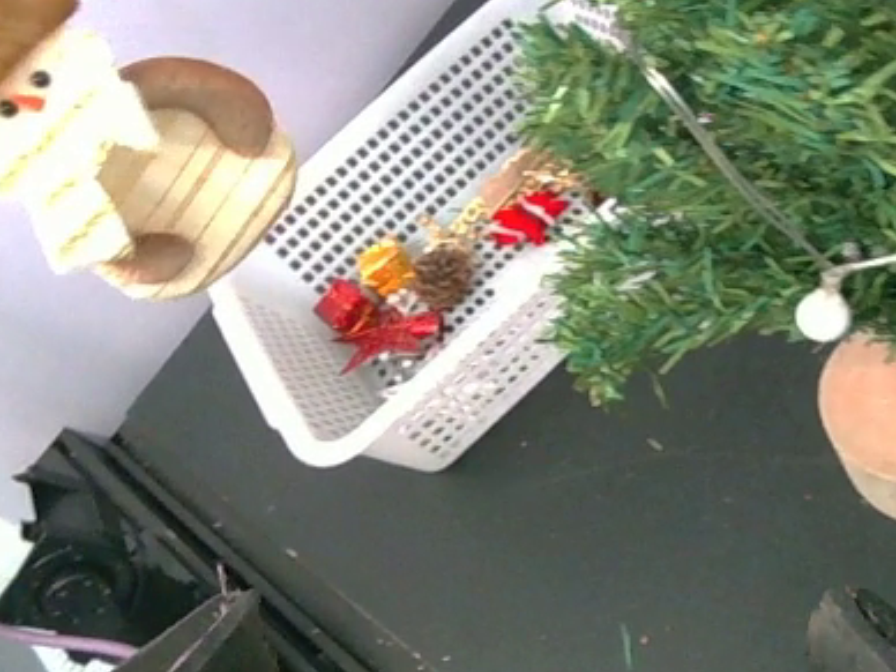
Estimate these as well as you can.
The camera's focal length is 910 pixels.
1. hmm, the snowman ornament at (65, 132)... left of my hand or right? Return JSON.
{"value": "left"}
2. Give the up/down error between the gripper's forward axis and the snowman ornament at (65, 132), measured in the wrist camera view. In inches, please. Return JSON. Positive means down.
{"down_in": -0.4}
